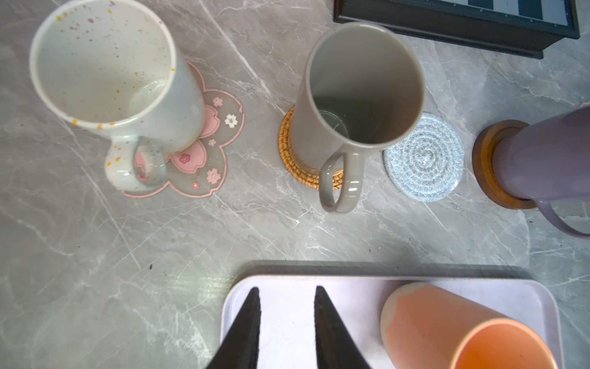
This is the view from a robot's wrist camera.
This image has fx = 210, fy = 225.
<question>Please say distance from gripper finger tip until the speckled white cup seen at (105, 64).</question>
<answer>Distance is 22.8 cm.</answer>
<question>tcp to the flower coaster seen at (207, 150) along the approach axis, how far</question>
<answer>It's 16.2 cm.</answer>
<question>How far should the hand move laterally to line up with the flower coaster?</question>
<answer>It comes to 8.7 cm left.</answer>
<question>Looking at the wrist feed, should the fingers be moved up or down to point at the flower coaster?</question>
<answer>Looks like up.</answer>
